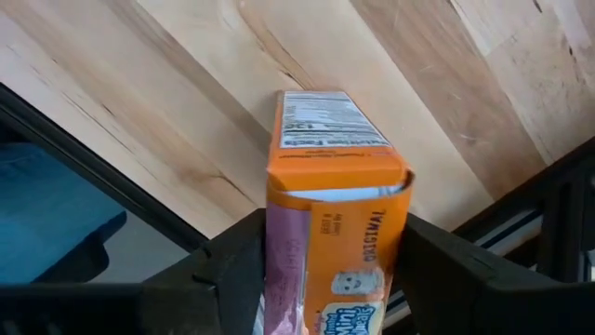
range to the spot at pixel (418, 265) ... 8.2 centimetres.
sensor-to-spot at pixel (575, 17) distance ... 17.9 centimetres.
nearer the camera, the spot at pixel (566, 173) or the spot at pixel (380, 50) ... The spot at pixel (380, 50).
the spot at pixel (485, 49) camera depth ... 18.5 centimetres.
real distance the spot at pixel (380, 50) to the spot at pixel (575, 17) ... 11.7 centimetres.
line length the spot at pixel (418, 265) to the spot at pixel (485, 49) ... 16.5 centimetres.
